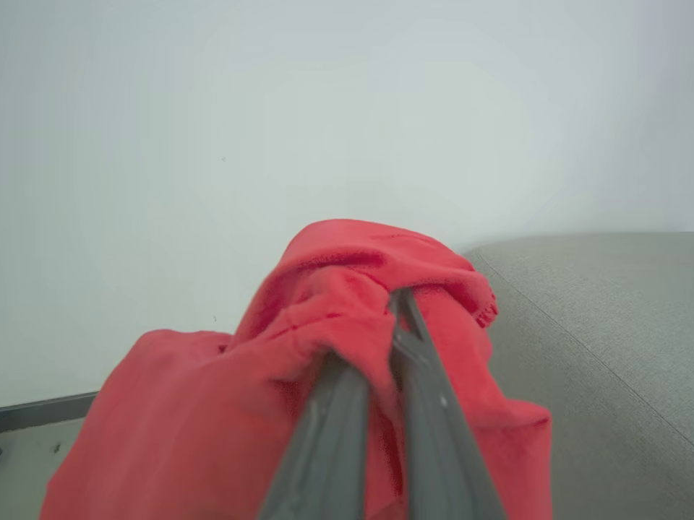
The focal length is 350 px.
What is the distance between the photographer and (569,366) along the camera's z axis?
41.5 cm

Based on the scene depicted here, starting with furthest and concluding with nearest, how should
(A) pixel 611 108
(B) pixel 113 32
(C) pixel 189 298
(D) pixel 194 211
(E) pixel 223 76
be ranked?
(A) pixel 611 108 > (C) pixel 189 298 > (D) pixel 194 211 > (E) pixel 223 76 > (B) pixel 113 32

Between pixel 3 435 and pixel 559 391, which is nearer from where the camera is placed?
pixel 559 391

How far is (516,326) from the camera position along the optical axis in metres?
0.480

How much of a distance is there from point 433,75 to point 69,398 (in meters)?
0.720

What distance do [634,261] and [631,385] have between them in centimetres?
32.5

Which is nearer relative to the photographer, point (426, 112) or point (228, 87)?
point (228, 87)

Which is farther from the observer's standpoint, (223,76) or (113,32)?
(223,76)

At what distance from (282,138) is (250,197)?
3.51 inches

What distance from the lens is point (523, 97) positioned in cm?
54.6

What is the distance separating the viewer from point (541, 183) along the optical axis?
66.7 centimetres

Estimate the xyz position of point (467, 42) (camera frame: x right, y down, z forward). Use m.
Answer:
(0.165, -0.297, 0.471)

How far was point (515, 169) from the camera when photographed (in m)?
0.624

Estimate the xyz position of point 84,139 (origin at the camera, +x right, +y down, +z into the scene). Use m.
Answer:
(-0.274, -0.126, 0.389)

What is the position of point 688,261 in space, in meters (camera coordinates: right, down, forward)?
(0.696, 0.000, 0.629)

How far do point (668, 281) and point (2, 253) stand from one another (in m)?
0.945

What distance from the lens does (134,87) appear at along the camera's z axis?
0.380 meters

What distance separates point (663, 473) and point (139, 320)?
682mm

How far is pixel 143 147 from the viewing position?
0.412 metres

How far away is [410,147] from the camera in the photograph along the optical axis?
53.0cm

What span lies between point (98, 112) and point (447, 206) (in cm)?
50.0

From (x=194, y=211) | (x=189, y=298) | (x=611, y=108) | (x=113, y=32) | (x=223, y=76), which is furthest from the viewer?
(x=611, y=108)

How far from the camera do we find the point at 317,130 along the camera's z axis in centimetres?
47.0
